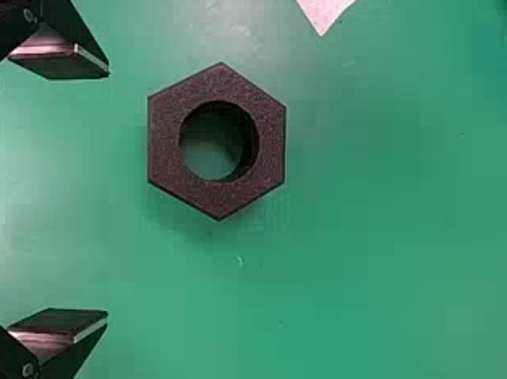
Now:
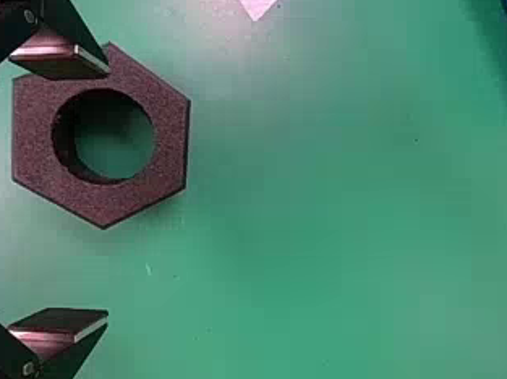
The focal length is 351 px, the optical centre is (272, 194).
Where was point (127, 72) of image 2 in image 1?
[234, 85]
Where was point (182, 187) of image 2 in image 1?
[281, 182]
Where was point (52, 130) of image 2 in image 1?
[177, 137]
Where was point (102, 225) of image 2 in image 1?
[218, 218]
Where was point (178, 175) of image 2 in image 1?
[278, 172]
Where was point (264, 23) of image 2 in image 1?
[328, 36]
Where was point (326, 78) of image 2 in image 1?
[382, 82]
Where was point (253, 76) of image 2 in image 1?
[320, 84]
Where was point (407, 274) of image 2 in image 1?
[459, 256]
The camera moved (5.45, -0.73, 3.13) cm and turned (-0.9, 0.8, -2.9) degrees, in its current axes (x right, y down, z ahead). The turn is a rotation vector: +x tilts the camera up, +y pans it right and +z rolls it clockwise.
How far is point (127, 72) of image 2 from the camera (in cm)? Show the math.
Same point in image 1: (234, 85)
Lens distortion: small
Without the rotation = (234, 85) rotated by (0.9, -0.8, 2.9) degrees = (235, 77)
Shift in x = 235 - 127 = 108 px
Pixels from centre = 235 - 272 = -37 px
Depth = (focal length * move right - pixels from centre * move ahead) / shift = (351 * 5.45 - (-37) * 3.13) / 108 = (1912.95 - (-115.81)) / 108 = 2028.76 / 108 = 18.8 cm
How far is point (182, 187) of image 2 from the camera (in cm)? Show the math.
Same point in image 1: (281, 182)
Lens distortion: small
Without the rotation = (281, 182) rotated by (0.9, -0.8, 2.9) degrees = (277, 177)
Shift in x = 277 - 182 = 95 px
Pixels from centre = 277 - 272 = 5 px
Depth = (focal length * move right - pixels from centre * move ahead) / shift = (351 * 5.45 - 5 * 3.13) / 95 = (1912.95 - 15.65) / 95 = 1897.3 / 95 = 20.0 cm
